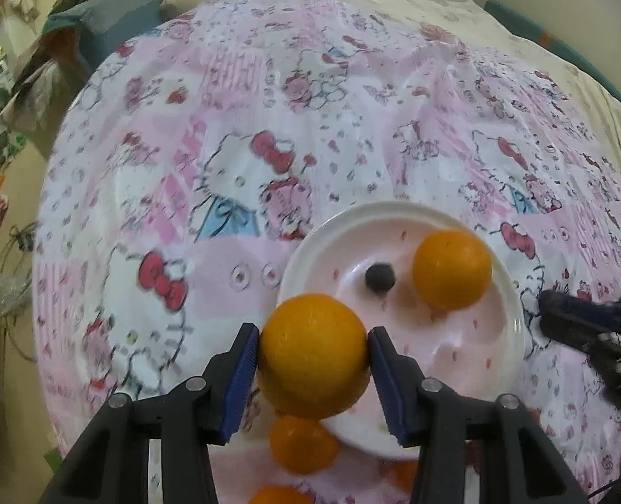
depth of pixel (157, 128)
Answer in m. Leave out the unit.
0.247
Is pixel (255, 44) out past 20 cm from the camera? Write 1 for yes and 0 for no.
1
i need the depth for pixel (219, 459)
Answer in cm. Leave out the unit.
13.3
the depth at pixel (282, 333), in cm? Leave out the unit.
10.6
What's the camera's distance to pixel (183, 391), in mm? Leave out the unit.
71
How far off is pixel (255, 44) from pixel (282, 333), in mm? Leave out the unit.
452
